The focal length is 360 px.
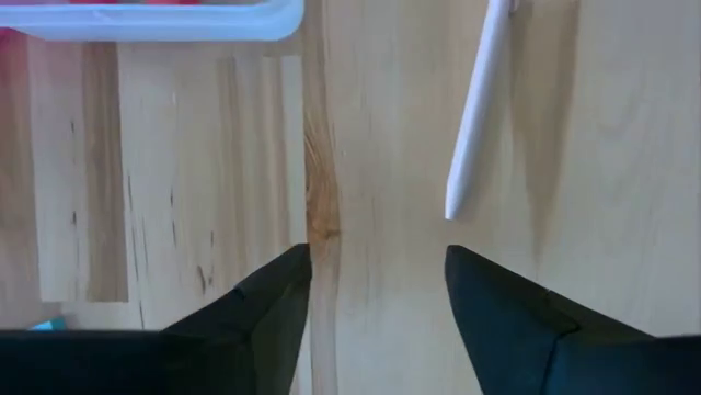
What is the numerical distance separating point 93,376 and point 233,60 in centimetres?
14.6

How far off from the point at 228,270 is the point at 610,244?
0.555ft

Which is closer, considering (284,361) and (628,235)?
(284,361)

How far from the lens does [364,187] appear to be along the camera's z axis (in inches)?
6.15

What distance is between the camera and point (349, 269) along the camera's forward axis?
0.159m

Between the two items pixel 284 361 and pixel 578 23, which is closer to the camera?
pixel 284 361

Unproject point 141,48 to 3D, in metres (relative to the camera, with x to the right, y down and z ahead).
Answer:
(-0.095, -0.068, 0.157)

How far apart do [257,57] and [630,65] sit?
6.22 inches

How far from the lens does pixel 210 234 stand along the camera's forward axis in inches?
6.33

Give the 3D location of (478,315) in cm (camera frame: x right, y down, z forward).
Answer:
(3.0, 2.8, 8.5)

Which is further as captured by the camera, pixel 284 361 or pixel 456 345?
pixel 456 345

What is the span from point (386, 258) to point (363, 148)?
49 millimetres

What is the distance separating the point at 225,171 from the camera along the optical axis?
0.159 meters

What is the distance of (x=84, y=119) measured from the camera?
0.526ft

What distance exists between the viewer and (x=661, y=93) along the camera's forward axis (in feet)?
0.482

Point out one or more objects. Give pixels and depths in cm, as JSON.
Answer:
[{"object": "white pen", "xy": [481, 110], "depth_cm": 15.0}]

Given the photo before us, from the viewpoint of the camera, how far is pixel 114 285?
0.540 feet

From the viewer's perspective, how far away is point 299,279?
0.086 meters
